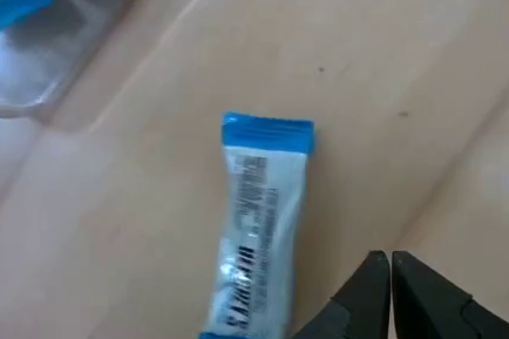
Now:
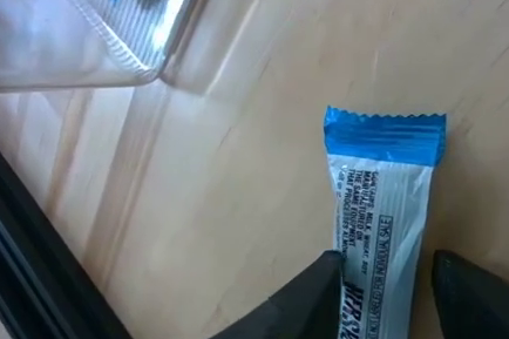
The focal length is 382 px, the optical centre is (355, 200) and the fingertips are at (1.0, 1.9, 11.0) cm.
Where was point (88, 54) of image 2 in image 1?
out of view
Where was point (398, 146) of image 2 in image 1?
[280, 140]
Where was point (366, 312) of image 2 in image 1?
[256, 269]
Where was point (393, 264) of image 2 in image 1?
[278, 227]
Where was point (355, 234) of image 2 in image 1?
[249, 204]
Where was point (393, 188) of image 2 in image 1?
[278, 168]
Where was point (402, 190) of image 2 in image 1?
[285, 170]
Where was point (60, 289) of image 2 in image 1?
out of view
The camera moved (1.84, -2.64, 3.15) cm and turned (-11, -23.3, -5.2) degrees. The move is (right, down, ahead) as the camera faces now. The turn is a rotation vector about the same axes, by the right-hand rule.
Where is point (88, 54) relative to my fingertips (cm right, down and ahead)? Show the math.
Match in image 1: out of view, so can't triangulate
Depth by eye: about 17.1 cm
Right of the camera: about -12.1 cm
Down from the camera: about -6.6 cm
From the fingertips = (right, down, depth) - fingertips = (-12.1, -6.6, 17.1) - (1.0, 1.9, 11.0) = (-13.1, -8.5, 6.1) cm
Between the fingers? no
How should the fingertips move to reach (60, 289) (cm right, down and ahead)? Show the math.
Match in image 1: out of view, so can't triangulate
Depth by eye: about 21.0 cm
Right of the camera: about -16.5 cm
Down from the camera: about 5.0 cm
From the fingertips = (right, down, depth) - fingertips = (-16.5, 5.0, 21.0) - (1.0, 1.9, 11.0) = (-17.5, 3.1, 10.0) cm
Between the fingers? no
